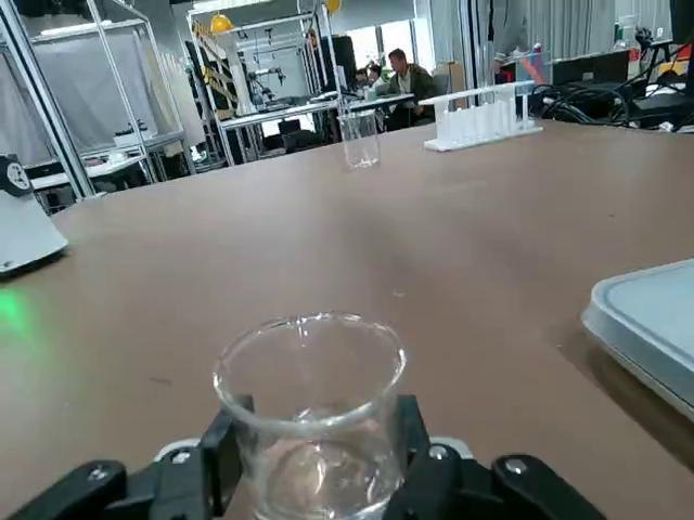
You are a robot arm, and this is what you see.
Operator: How much distance separates the camera from the spot at pixel (63, 321), in cm?
Robot: Roughly 38.9 cm
Operator: How much distance separates the camera from the spot at pixel (501, 321), in cm?
Robot: Roughly 26.3 cm
Operator: How much distance separates the camera from the spot at pixel (31, 95), in cm?
Robot: Roughly 109.2 cm
Operator: How much distance separates the camera from the spot at pixel (527, 350), in cm?
Robot: Roughly 23.2 cm
Operator: How much distance separates the camera from the spot at pixel (363, 434), in cm?
Robot: Roughly 12.7 cm
Operator: How much distance separates the camera from the spot at pixel (579, 330), in cm?
Robot: Roughly 23.9 cm
